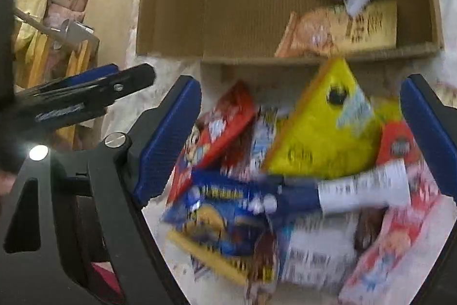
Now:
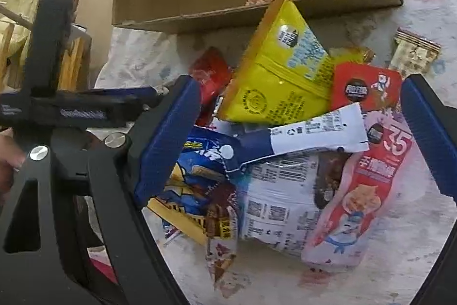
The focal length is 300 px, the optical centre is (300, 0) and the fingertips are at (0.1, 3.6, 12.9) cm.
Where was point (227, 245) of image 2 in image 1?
[267, 287]
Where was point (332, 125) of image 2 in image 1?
[378, 183]
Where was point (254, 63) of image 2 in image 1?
[302, 120]
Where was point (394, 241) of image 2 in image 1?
[417, 275]
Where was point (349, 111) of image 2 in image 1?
[393, 169]
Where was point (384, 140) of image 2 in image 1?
[420, 189]
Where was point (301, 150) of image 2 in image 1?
[348, 207]
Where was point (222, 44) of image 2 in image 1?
[251, 80]
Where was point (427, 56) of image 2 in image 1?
out of view
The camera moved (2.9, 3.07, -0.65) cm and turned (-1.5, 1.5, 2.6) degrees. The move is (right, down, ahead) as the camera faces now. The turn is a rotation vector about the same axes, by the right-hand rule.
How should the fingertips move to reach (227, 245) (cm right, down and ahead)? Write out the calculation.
In image 1: (267, 287)
Lens distortion: too large to triangulate
Estimated depth ≈ 13.2 cm
Right of the camera ≈ -4.4 cm
Down from the camera ≈ 14.8 cm
Offset = (right, down, depth) - fingertips = (-4.4, 14.8, 13.2) - (0.1, 3.6, 12.9) = (-4.5, 11.2, 0.3) cm
Between the fingers? no
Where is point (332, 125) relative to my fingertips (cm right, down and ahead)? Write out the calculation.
In image 1: (378, 183)
Lens distortion: too large to triangulate
Estimated depth ≈ 16.0 cm
Right of the camera ≈ 1.9 cm
Down from the camera ≈ 7.1 cm
Offset = (right, down, depth) - fingertips = (1.9, 7.1, 16.0) - (0.1, 3.6, 12.9) = (1.8, 3.5, 3.1) cm
Between the fingers? no
